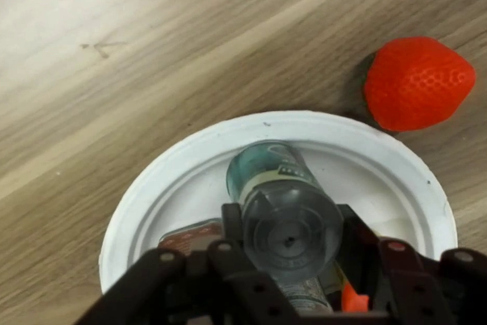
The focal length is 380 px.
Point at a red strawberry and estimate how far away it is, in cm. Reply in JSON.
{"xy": [420, 78], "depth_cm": 16.9}
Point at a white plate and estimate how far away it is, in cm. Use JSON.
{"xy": [372, 174], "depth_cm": 21.7}
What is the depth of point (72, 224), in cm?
24.3
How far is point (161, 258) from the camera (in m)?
0.12
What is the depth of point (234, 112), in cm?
21.7
